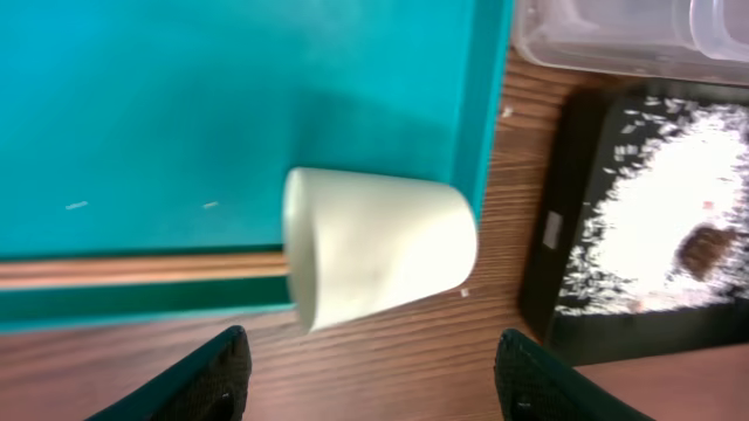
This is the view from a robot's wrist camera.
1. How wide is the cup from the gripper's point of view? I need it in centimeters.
6.4 cm.
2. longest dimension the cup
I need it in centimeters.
10.4 cm.
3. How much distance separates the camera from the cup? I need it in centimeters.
16.5 cm.
